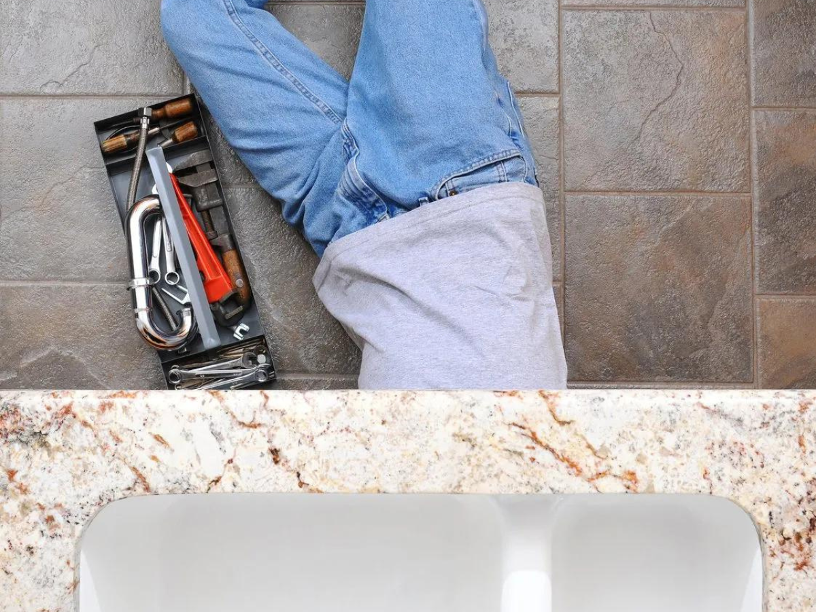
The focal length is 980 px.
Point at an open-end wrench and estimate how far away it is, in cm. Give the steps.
Pixel: (217, 367)
Edges: (170, 376), (265, 358)
Size in pixels = √((265 - 170)² + (376 - 358)²) = 97 px
Real size ≈ 16.4 cm
Depth = focal length × real size / size in pixels = 980 × 16.4 / 97 = 165.7 cm
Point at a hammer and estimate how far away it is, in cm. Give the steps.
Pixel: (208, 203)
Edges: (190, 156), (247, 302)
Size in pixels = √((247 - 190)² + (302 - 156)²) = 157 px
Real size ≈ 26.8 cm
Depth = focal length × real size / size in pixels = 980 × 26.8 / 157 = 167.3 cm
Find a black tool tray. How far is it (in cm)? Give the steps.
Pixel: (221, 224)
Edges: (135, 109), (243, 386)
Size in pixels = √((243 - 135)² + (386 - 109)²) = 297 px
Real size ≈ 50.7 cm
Depth = focal length × real size / size in pixels = 980 × 50.7 / 297 = 167.3 cm
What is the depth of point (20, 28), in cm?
171.1
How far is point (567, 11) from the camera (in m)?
1.71
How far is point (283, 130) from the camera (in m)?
1.58
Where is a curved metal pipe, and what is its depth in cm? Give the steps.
Pixel: (146, 284)
Edges: (133, 205), (166, 349)
Size in pixels = √((166 - 133)² + (349 - 205)²) = 148 px
Real size ≈ 24.4 cm
Depth = focal length × real size / size in pixels = 980 × 24.4 / 148 = 161.6 cm
